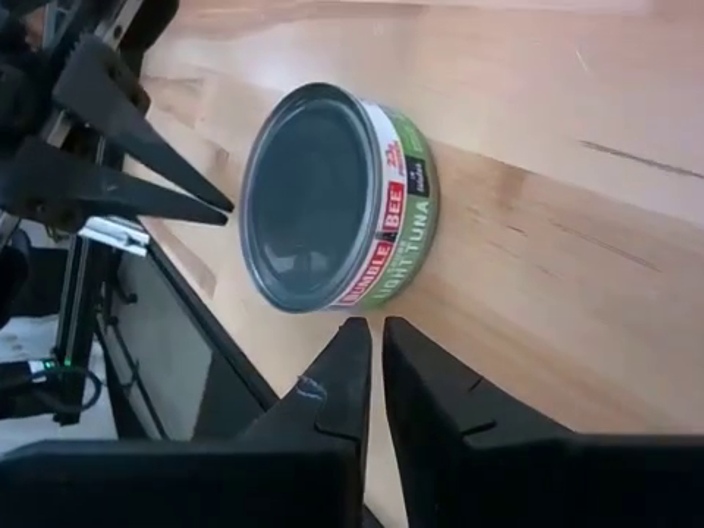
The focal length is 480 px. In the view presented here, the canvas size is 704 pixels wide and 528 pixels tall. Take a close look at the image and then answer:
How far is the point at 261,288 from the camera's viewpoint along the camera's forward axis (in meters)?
0.183

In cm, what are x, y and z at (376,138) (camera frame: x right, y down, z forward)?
(0.8, -4.0, 15.3)

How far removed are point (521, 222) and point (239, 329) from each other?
0.181 metres

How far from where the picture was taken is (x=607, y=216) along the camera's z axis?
13.1cm

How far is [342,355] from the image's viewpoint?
0.083m

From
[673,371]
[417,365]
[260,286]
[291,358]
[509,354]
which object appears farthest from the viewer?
[291,358]

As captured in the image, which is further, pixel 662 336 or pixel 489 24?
pixel 489 24

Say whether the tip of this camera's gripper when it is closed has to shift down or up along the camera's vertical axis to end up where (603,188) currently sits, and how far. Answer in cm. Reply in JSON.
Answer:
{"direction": "up", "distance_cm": 3.9}

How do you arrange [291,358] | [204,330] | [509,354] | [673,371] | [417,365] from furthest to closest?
[204,330] > [291,358] > [509,354] > [673,371] > [417,365]

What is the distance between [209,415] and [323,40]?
0.230m

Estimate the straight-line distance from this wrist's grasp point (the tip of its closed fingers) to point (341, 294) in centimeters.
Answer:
5.2

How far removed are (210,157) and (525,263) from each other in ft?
0.780

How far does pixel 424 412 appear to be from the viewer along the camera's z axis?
7.3 centimetres

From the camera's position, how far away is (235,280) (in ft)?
0.930

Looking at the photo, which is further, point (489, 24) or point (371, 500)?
point (371, 500)

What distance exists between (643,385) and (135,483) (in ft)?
0.418

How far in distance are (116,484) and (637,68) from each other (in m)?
0.148

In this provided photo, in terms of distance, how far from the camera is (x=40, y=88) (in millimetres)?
174

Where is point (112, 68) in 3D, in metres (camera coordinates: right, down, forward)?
(-0.094, -0.077, 0.182)

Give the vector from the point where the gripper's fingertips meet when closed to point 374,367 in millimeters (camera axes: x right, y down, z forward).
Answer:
(2, 24, 84)

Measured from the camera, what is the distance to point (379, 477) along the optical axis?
0.622ft

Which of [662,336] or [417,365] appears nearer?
[417,365]

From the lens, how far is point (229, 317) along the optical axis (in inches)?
11.31

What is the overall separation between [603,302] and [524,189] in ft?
0.135

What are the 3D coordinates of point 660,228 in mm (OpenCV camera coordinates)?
(78, -9, 122)

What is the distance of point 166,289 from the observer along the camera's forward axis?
0.365m

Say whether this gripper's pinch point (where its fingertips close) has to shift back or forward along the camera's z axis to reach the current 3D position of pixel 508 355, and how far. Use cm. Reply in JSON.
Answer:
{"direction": "forward", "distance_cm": 4.1}
